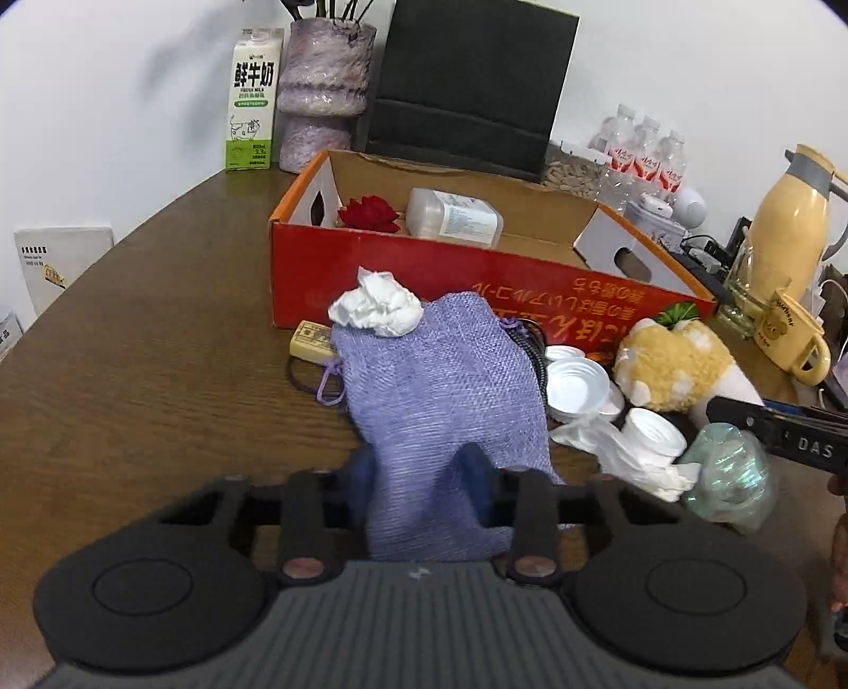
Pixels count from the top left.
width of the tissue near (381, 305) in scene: 4.1 cm
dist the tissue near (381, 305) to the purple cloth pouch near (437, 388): 5.0 cm
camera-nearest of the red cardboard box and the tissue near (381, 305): the tissue
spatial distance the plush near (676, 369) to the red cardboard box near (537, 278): 10.9 cm
